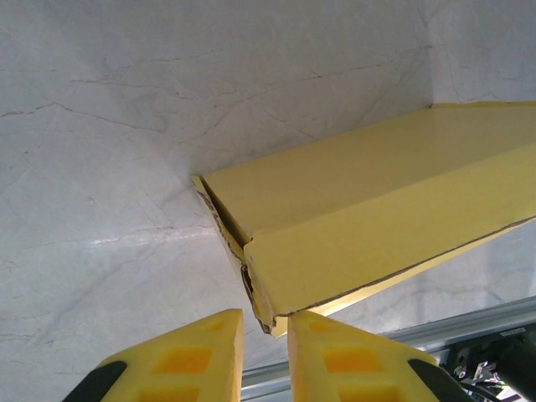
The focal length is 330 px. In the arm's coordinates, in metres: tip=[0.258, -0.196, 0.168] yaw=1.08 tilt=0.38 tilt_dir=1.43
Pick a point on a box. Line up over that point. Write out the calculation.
Box: pixel (328, 221)
Spot straight below the gripper: (258, 313)
Offset right in the image: about 0.032 m
Offset up in the image: about 0.018 m
Image right, in the arm's axes = (cos(yaw), sin(yaw)) = (cos(1.08), sin(1.08)) = (0.471, 0.882)
Image up, in the arm's axes = (-sin(yaw), cos(yaw)) = (-0.882, 0.471)
Move = offset right * image right + offset up * image up = 0.032 * (0.471, 0.882) + 0.018 * (-0.882, 0.471) = (-0.001, 0.037) m
Goal = tip + move = (0.258, -0.196) + (-0.001, 0.037) = (0.257, -0.159) m
Length of the move = sqrt((-0.001)^2 + 0.037^2) = 0.037 m
Lined up to begin with (within 0.02 m)? 0.037 >= 0.02, so no
